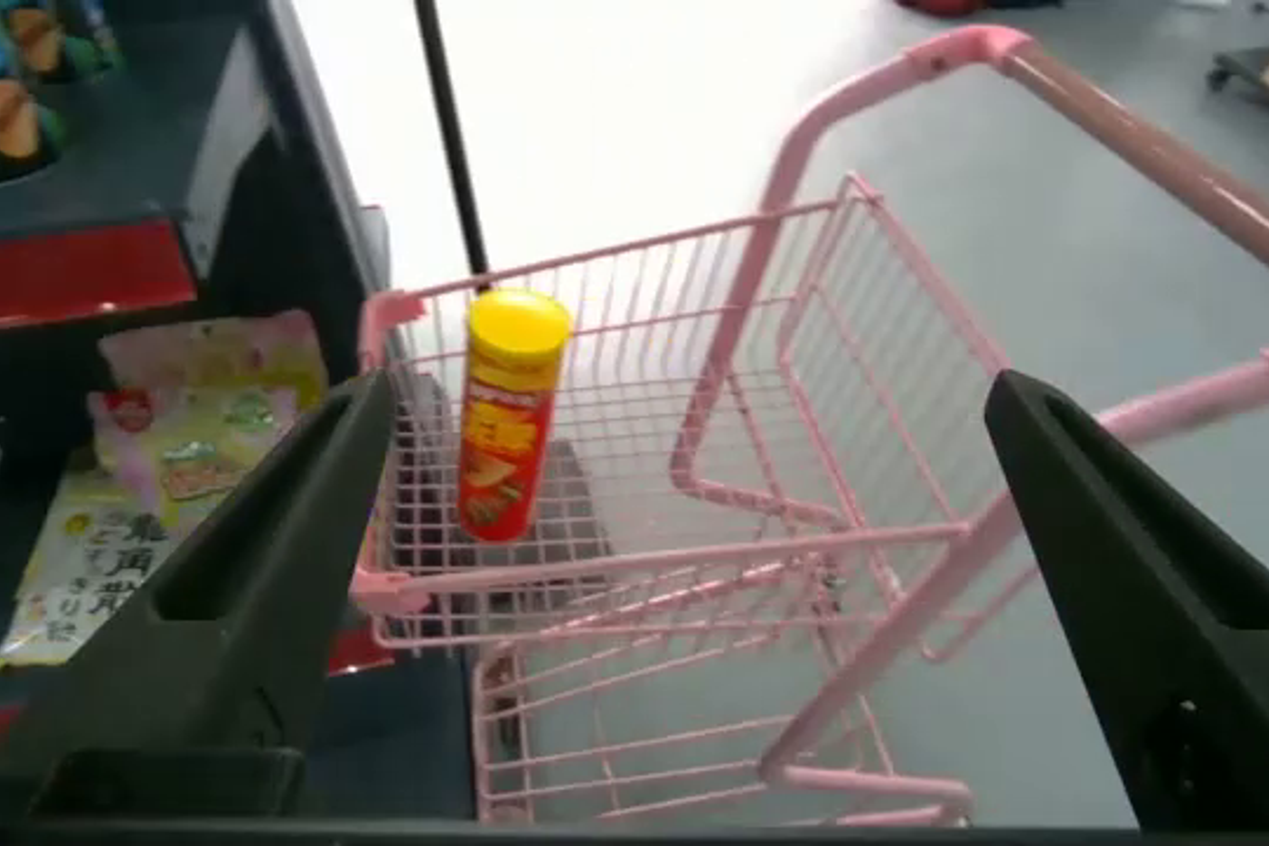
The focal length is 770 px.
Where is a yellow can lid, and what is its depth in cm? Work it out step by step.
Pixel: (518, 318)
Opposite edges: (468, 326), (569, 326)
Span in the image = 569 - 468 = 101 px
Real span ≈ 6.5 cm
Depth = focal length * real span / span in the image = 770 * 6.5 / 101 = 49.6 cm
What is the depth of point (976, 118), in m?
2.58
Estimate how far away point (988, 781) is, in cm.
107.5
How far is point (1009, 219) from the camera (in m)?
2.17
